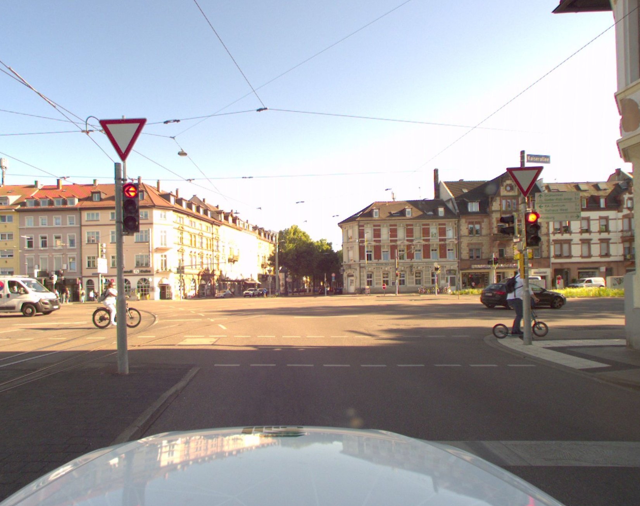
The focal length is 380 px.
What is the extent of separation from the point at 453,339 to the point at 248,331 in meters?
5.86

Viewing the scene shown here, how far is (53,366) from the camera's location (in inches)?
241

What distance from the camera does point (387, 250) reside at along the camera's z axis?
2357 inches

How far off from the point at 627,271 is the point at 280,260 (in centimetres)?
6141

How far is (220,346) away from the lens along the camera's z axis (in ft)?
27.9

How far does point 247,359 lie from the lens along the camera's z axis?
725 centimetres

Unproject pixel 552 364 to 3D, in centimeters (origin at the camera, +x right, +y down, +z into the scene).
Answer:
(428, 209, 759)

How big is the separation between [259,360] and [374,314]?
11324mm

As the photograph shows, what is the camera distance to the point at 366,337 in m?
10.6

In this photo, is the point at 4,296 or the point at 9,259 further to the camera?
the point at 9,259

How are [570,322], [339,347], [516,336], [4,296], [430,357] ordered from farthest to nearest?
[4,296] → [570,322] → [516,336] → [339,347] → [430,357]

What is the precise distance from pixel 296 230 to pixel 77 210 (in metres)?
36.7

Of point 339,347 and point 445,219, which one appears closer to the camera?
point 339,347

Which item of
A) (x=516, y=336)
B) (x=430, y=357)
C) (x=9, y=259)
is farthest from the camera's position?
(x=9, y=259)

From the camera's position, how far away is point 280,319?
51.5 ft

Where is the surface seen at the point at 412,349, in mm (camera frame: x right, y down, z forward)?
(2045, 2202, 8794)

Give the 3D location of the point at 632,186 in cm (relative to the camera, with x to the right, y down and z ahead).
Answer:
(608, -125, 855)

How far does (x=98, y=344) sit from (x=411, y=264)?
5470 cm

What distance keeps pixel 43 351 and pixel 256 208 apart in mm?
13241

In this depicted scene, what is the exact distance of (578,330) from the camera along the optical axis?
11.5 m

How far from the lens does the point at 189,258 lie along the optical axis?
6258 cm

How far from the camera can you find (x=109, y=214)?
54737 mm

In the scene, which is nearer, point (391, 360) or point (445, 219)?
point (391, 360)
